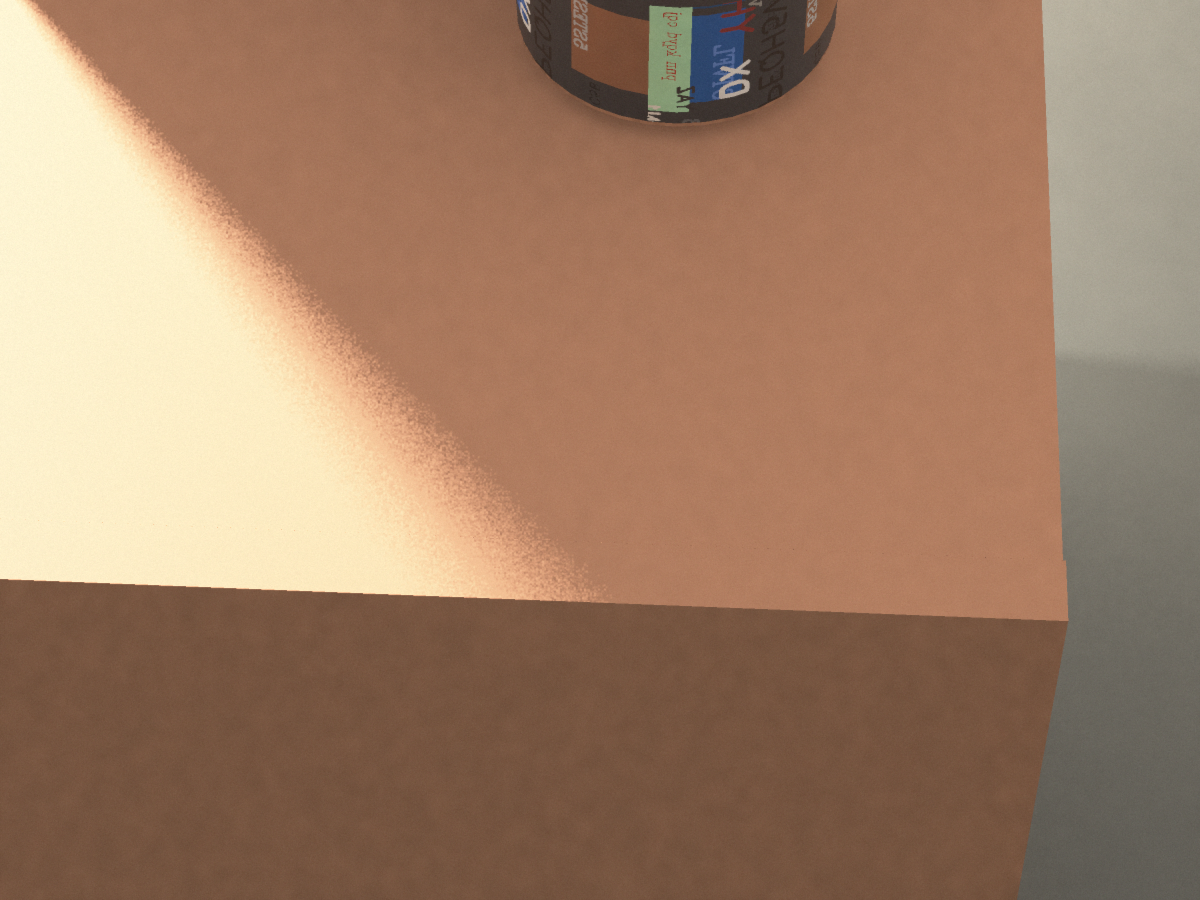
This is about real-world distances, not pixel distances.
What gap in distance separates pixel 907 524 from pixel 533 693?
0.256 ft

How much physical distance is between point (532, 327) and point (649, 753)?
3.37 inches

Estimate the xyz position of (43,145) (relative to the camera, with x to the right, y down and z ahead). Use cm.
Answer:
(-11.2, -6.1, 72.9)

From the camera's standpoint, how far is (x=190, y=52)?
2.445 ft

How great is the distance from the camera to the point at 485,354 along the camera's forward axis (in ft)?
2.287

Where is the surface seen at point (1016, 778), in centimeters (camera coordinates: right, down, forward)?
(8.1, 6.4, 70.2)

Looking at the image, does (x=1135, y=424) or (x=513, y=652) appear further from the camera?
(x=1135, y=424)

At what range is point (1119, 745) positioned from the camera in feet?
3.958

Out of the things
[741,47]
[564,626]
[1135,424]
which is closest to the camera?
[564,626]

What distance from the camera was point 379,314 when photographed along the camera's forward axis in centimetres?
70.3

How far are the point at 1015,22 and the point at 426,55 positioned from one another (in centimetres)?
12.2

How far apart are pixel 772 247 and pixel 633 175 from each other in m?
0.033

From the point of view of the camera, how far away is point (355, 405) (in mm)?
689

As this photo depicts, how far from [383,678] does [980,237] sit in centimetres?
14.7

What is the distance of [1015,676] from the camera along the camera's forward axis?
674 mm

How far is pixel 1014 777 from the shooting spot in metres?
0.702

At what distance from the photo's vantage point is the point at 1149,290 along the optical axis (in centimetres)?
132.6

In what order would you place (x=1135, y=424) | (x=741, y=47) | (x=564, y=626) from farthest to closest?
(x=1135, y=424), (x=741, y=47), (x=564, y=626)

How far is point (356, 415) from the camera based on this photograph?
68.8 cm

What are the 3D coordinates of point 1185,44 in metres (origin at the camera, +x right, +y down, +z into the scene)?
(0.227, -0.157, 1.401)

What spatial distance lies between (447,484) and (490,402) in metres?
0.021

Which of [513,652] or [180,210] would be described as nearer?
[513,652]
